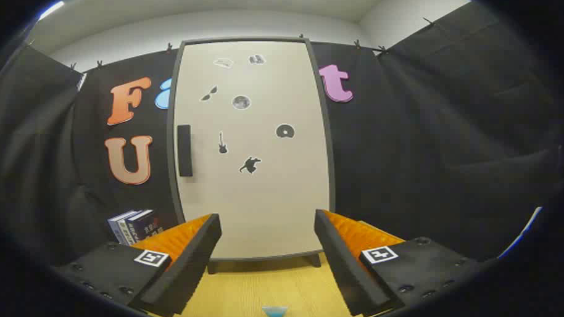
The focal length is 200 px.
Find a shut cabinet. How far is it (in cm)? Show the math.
Pixel: (253, 148)
Opposite edges: (167, 152), (331, 146)
Size in the image = √((331 − 167)² + (152 − 146)²) = 164 px
True size ≈ 39.1 cm
Depth = focal length × true size / size in the image = 200 × 39.1 / 164 = 47.7 cm
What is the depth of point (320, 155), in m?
0.472
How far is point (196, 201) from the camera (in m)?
0.434
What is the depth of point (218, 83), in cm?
46.5
